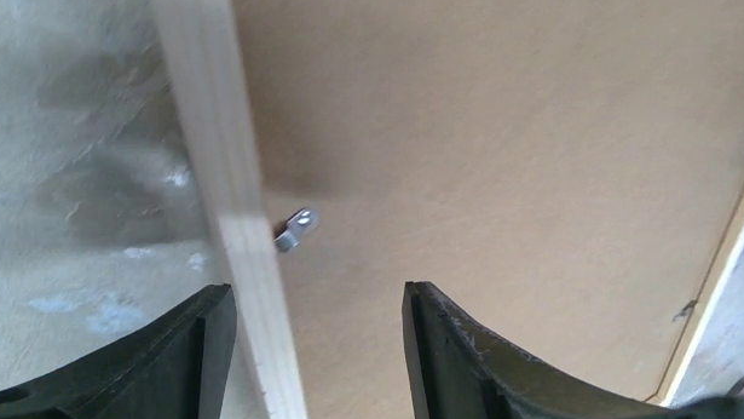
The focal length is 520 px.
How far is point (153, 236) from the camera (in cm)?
15.5
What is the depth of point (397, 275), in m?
0.21
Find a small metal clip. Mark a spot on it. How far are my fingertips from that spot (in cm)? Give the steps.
Where the fingertips would meet: at (320, 293), depth: about 14.8 cm
Small metal clip: at (299, 224), depth: about 17.3 cm
Ahead = object depth - fingertip depth = 17.3 - 14.8 = 2.5 cm
Right of the fingertips: about -0.8 cm
Down from the fingertips: about -1.8 cm
Total distance = sqrt(ahead^2 + right^2 + down^2) = sqrt(2.5^2 + (-0.8)^2 + (-1.8)^2) = 3.2 cm
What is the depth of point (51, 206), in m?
0.14
